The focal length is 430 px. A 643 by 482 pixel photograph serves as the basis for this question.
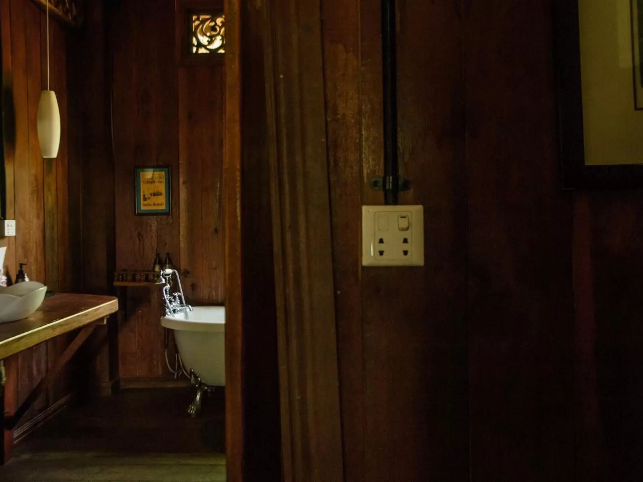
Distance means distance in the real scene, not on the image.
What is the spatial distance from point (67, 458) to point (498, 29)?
2468 mm

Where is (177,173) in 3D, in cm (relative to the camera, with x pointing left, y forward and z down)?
(103, 306, -48)

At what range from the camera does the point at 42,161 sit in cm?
248

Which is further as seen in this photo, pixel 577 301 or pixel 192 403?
pixel 192 403

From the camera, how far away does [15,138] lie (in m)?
2.20

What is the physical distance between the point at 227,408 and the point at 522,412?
51cm

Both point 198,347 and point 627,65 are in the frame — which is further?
point 198,347

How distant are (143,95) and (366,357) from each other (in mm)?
2917

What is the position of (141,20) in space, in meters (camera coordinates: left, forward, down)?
(1.27, 3.01, -1.55)

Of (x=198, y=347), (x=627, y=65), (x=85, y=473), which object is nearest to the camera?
(x=627, y=65)

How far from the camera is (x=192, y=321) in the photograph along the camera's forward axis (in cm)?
245

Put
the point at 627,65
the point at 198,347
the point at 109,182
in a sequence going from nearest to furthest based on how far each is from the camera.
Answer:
1. the point at 627,65
2. the point at 198,347
3. the point at 109,182

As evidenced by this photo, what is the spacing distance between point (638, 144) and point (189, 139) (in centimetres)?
280

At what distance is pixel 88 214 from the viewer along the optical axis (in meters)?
2.95

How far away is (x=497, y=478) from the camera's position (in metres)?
0.74

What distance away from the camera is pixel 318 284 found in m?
0.75

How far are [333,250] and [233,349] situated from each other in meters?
0.25

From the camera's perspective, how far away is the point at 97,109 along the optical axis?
9.56 feet

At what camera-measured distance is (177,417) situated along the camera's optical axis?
8.36 feet

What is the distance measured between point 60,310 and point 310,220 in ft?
5.40

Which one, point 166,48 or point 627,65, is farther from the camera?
point 166,48

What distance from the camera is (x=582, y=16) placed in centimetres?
73

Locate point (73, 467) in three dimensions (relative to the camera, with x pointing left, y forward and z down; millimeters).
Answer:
(1158, 1978, 1057)
